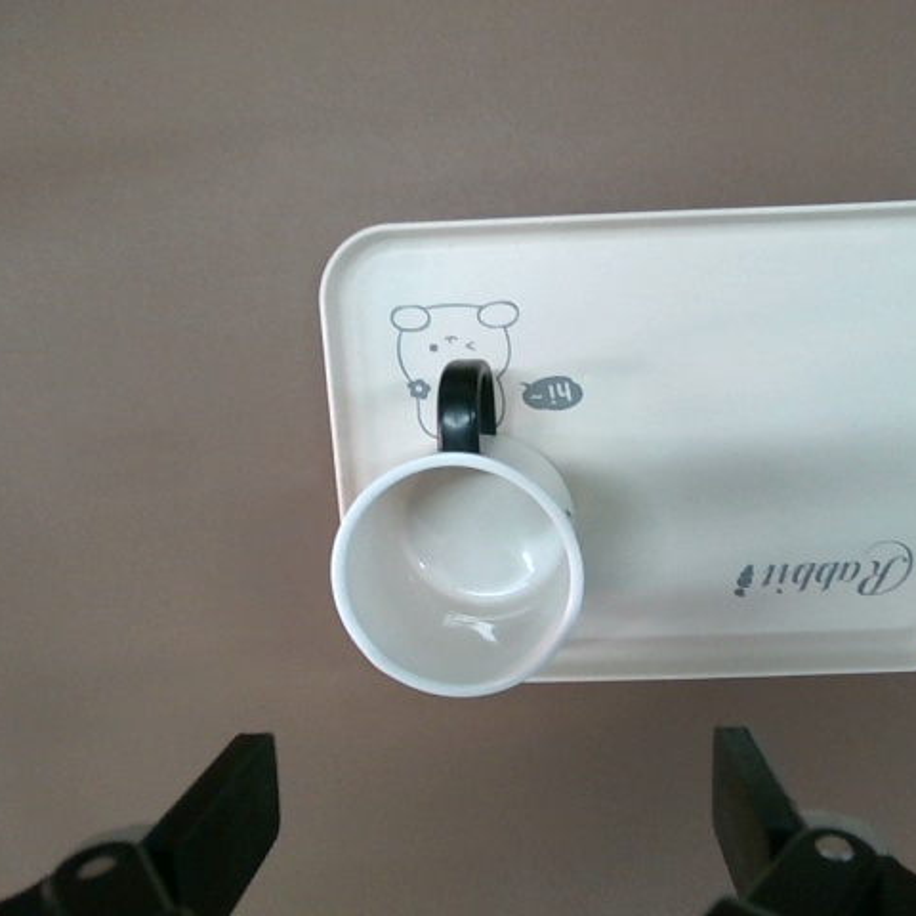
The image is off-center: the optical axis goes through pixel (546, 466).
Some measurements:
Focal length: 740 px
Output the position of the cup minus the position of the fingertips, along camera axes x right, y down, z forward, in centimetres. [-3.3, -1.8, 19.8]
